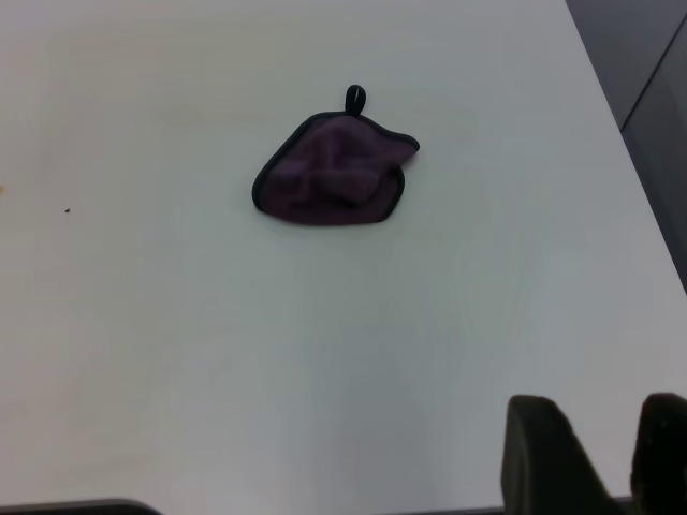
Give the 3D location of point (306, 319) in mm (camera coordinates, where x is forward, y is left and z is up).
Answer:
(534, 26, -46)

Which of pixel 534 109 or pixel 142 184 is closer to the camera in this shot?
pixel 142 184

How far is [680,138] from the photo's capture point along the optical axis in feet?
2.585

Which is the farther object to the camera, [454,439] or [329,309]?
[329,309]

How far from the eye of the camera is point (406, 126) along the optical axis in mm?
653

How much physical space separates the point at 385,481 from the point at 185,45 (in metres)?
0.497

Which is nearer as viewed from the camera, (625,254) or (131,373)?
(131,373)

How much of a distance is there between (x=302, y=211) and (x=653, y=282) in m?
0.308

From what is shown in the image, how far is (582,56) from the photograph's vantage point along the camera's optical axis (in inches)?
28.17

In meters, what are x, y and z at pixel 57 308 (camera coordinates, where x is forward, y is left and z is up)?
(0.534, 0.227, -0.037)

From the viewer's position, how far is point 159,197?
1.954 feet

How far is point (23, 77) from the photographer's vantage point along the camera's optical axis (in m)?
0.672

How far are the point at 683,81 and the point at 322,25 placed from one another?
425 millimetres

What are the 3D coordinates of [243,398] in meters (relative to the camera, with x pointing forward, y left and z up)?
(0.497, 0.072, -0.103)

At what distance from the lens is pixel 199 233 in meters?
0.577

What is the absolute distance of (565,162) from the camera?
63.4 cm

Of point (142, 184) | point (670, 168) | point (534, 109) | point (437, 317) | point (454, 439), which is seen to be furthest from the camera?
point (670, 168)

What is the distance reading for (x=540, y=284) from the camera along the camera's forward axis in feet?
1.833

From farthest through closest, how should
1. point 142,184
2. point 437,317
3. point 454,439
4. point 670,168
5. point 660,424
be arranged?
point 670,168 > point 142,184 > point 437,317 > point 454,439 > point 660,424

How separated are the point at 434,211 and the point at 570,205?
0.127 meters

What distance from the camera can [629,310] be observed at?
1.797 ft

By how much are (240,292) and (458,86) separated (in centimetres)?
32.6
